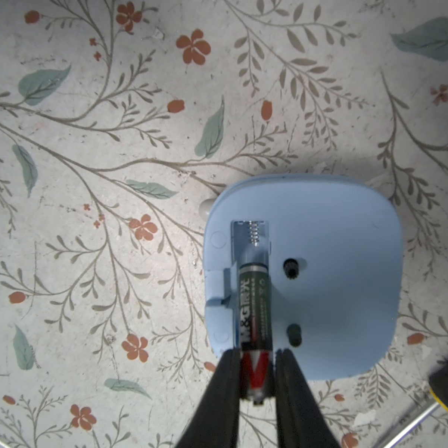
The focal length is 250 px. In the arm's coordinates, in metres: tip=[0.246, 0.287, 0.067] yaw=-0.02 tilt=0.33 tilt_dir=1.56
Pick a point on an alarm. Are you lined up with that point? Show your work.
Alarm: at (339, 271)
Going straight down, the gripper lands at: (262, 362)
Gap right in the picture ≈ 0.033 m
Gap up in the picture ≈ 0.027 m
Picture right, in the arm's axes = (cos(yaw), sin(yaw)) = (cos(-0.02), sin(-0.02)) = (1.000, -0.020)
Picture up, in the arm's axes = (-sin(yaw), cos(yaw)) = (0.020, 1.000)
Move = gap right × picture right + gap up × picture up = 0.033 × (1.000, -0.020) + 0.027 × (0.020, 1.000) = (0.034, 0.026) m
Target = tip + move = (0.246, 0.287) + (0.034, 0.026) = (0.280, 0.313) m
Distance to move = √(0.034² + 0.026²) = 0.043 m
Lined up (within 0.02 m)? 0.043 ≥ 0.02, so no
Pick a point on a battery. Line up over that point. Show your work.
Battery: at (253, 310)
Going straight down, the gripper lands at: (262, 362)
Gap right in the picture ≈ -0.003 m
Gap up in the picture ≈ 0.015 m
Picture right, in the arm's axes = (cos(yaw), sin(yaw)) = (cos(-0.02), sin(-0.02)) = (1.000, -0.020)
Picture up, in the arm's axes = (-sin(yaw), cos(yaw)) = (0.020, 1.000)
Move = gap right × picture right + gap up × picture up = -0.003 × (1.000, -0.020) + 0.015 × (0.020, 1.000) = (-0.003, 0.015) m
Target = tip + move = (0.246, 0.287) + (-0.003, 0.015) = (0.243, 0.302) m
Distance to move = √((-0.003)² + 0.015²) = 0.015 m
Lined up to begin with (within 0.02 m)? 0.015 < 0.02, so yes
